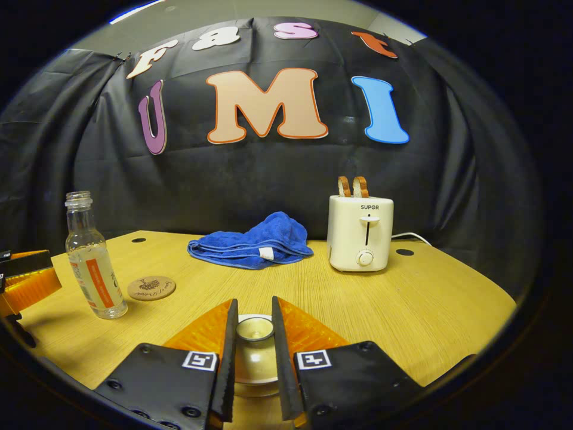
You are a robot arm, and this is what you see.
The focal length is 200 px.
Give me the range from the camera to the crumpled blue towel at (250,245). Measure in inches. Just the number.
19.1

Between the teacup lid at (255,328) and the white toaster at (359,234), what's closest to the camera?
teacup lid

Depth estimate for pixel (182,92), please. Measure in inches. Just the number.
19.8

Tell me the distance between the camera and the round coaster at (152,288). Measure in inches. Just the number.
9.8

What's the extra depth of pixel (319,275) beyond pixel (319,307), in inches? Just the number.
5.0

What's the camera depth reading for pixel (201,261), in inches? Just the number.
17.0

Tell me the distance between the white toaster at (359,234) and pixel (150,332). Measure in inches. Just the number.
16.1

